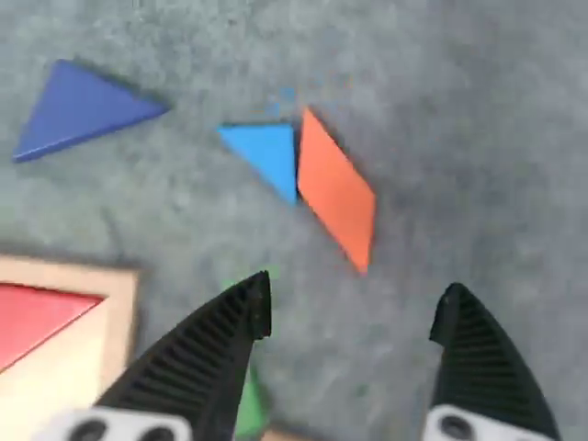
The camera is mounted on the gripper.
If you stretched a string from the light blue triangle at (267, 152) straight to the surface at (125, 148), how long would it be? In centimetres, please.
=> 6.4 centimetres
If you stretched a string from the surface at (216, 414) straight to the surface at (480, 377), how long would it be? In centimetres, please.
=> 5.5 centimetres
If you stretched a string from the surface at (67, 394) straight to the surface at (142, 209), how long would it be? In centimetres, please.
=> 8.7 centimetres
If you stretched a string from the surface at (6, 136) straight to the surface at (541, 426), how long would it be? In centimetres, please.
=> 21.8 centimetres
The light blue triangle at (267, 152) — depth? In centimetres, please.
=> 18.3 centimetres
